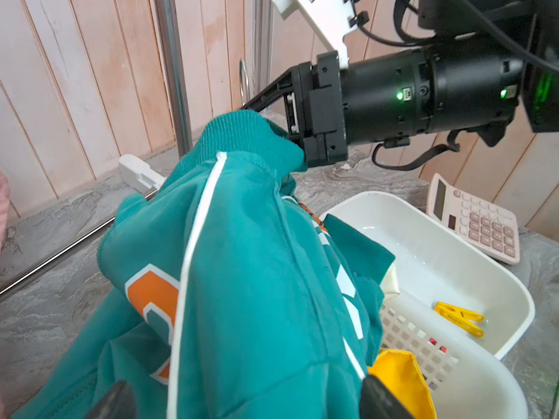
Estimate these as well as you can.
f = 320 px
1. How far must I push the gripper forward so the fingertips line up with the yellow clothespin @ [473, 317]? I need it in m. Just the number.
0.249
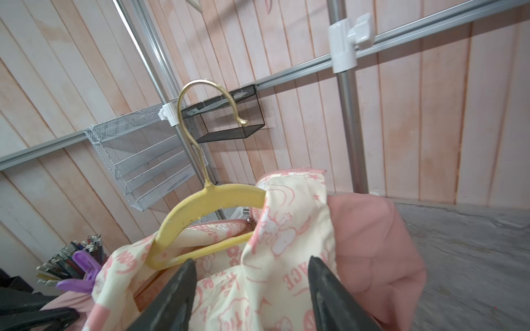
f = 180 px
2. How far must I push the gripper forward so the fingertips line up with the pink fabric jacket @ [359, 228]? I need it in m. Just the number.
0.082
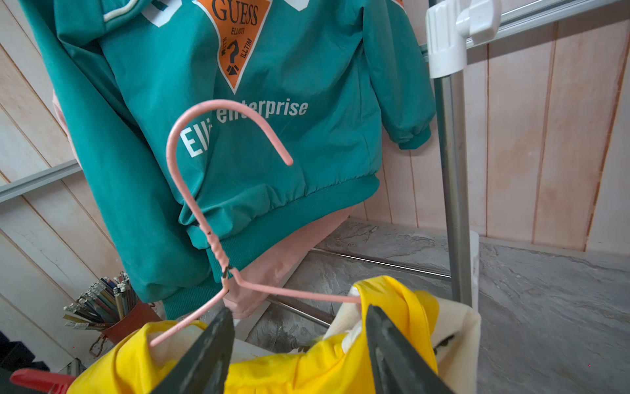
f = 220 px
3. How far must I push the gripper forward so the fingertips line up with the teal jacket @ [322, 63]? I need it in m. Just the number.
0.273
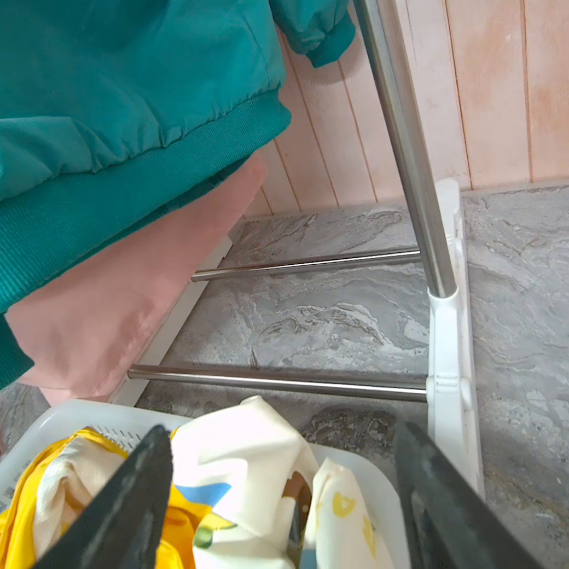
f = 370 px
4. How far must I push the gripper forward so the fingertips line up with the teal jacket @ [33, 70]? I need it in m. Just the number.
0.202
